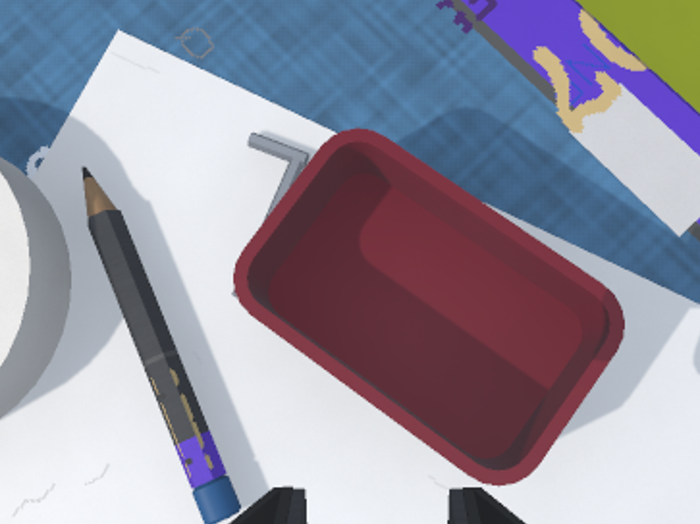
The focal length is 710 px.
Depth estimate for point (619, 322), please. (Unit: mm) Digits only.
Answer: 172
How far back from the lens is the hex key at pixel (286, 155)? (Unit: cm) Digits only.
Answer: 21.5
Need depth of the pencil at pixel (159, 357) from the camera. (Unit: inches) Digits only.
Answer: 7.9
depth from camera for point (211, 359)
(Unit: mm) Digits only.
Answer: 210
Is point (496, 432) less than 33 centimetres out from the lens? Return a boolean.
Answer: true
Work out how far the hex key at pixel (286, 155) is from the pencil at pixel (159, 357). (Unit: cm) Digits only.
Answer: 7.0
